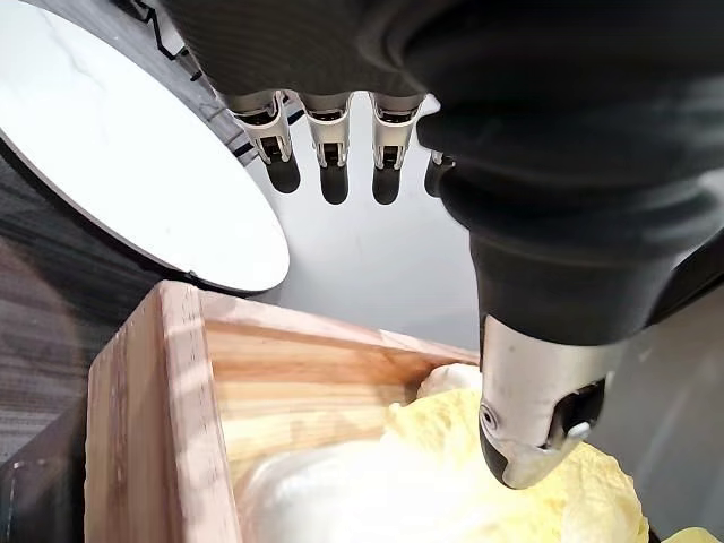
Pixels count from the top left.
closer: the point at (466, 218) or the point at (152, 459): The point at (466, 218).
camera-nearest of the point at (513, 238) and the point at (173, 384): The point at (513, 238).
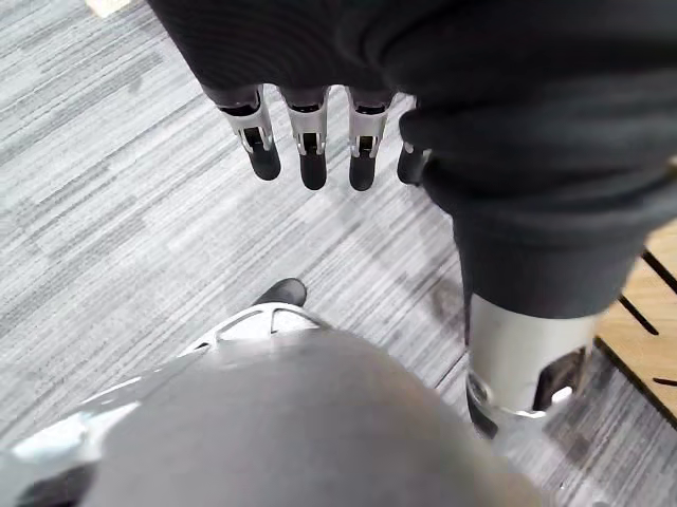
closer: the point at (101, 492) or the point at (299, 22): The point at (299, 22).
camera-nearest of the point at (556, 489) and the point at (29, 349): The point at (29, 349).
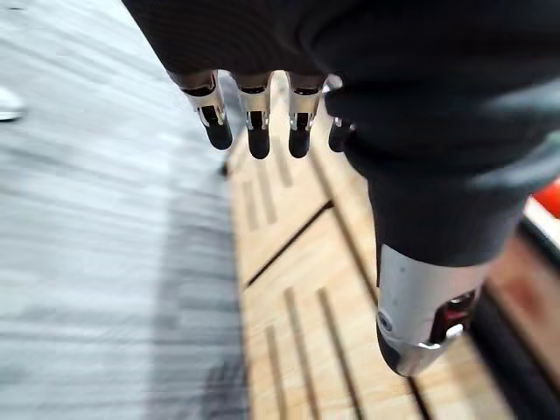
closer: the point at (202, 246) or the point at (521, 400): The point at (521, 400).
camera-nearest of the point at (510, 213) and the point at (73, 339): The point at (510, 213).
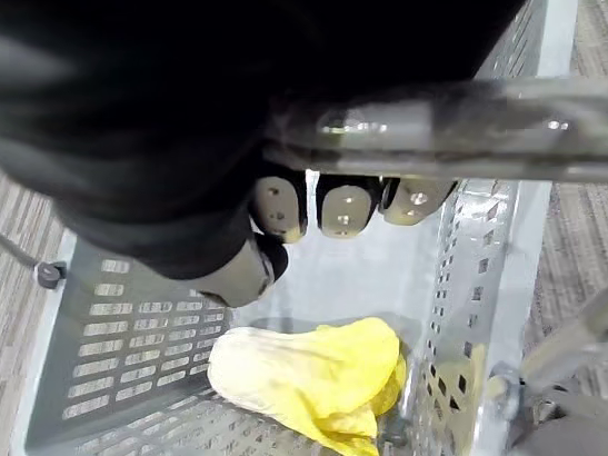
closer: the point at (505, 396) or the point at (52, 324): The point at (505, 396).
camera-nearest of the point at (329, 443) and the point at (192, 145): The point at (192, 145).
